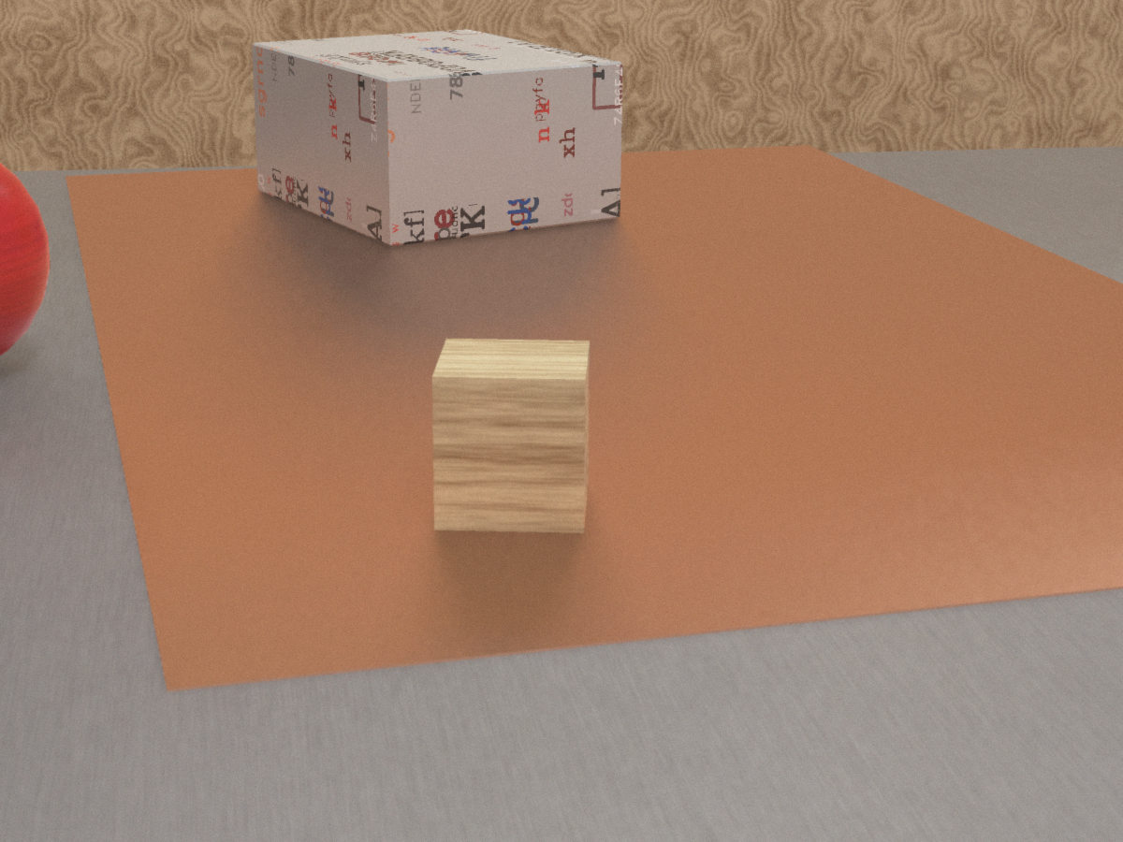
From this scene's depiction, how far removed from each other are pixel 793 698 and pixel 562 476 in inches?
3.40

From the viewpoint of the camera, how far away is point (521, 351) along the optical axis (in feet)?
1.37

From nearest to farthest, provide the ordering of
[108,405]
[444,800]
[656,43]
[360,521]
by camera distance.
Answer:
[444,800] < [360,521] < [108,405] < [656,43]

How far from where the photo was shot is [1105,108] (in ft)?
3.36

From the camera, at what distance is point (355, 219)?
0.68 metres

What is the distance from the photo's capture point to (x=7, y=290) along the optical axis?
0.49m

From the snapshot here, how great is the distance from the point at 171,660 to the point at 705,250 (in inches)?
13.62

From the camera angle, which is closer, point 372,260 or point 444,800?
point 444,800

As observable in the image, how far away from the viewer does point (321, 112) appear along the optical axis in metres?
0.69

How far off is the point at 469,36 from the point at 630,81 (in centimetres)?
23.5

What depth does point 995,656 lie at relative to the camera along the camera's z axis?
1.155 feet

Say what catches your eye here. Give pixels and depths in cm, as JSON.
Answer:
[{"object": "box", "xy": [438, 133], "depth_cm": 65.6}]

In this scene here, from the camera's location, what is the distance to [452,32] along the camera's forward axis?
76.5 centimetres

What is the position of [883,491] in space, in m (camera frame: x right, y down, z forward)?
(0.071, 0.015, 0.432)

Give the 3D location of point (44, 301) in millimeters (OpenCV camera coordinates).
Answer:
(-154, -35, 588)

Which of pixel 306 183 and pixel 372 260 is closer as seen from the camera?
pixel 372 260

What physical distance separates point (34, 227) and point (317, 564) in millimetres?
161

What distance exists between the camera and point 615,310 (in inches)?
22.87
